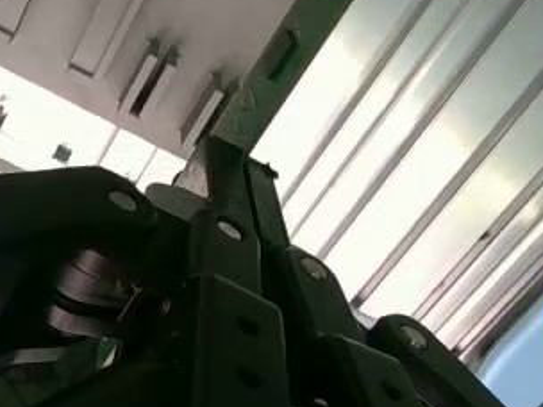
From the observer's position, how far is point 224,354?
8.7cm

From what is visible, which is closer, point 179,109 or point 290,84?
point 290,84

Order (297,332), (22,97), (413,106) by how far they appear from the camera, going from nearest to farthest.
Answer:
1. (297,332)
2. (22,97)
3. (413,106)

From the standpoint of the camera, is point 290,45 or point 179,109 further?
point 179,109

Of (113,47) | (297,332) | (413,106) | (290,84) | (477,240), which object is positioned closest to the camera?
(297,332)

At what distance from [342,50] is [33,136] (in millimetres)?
170

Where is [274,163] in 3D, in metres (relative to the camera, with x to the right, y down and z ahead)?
(0.001, -0.022, 0.397)

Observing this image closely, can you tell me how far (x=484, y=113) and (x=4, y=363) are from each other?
1.116 ft

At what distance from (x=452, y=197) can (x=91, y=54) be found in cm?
21.6

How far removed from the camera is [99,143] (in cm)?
38.0

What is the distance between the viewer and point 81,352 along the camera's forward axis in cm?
11.0

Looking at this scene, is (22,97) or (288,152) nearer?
(22,97)

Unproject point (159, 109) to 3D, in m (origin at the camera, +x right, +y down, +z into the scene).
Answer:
(-0.058, -0.049, 0.366)

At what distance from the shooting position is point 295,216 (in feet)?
1.358

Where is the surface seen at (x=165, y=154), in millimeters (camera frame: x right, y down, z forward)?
(-59, -27, 387)

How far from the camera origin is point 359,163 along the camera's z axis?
1.320ft

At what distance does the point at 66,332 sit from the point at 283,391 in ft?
0.133

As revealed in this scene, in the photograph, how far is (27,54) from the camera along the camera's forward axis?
0.345m

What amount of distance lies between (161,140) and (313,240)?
110mm

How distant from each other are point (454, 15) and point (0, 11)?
223 mm

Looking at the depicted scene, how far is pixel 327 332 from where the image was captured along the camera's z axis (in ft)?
0.370

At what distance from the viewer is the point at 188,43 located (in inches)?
13.88

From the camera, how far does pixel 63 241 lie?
0.335ft
